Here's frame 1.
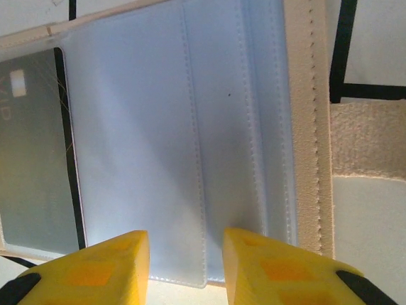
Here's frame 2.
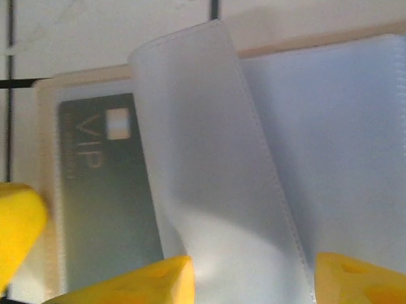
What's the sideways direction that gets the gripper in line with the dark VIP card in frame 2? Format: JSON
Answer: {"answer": "left"}
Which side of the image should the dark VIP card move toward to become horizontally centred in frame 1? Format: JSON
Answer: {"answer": "right"}
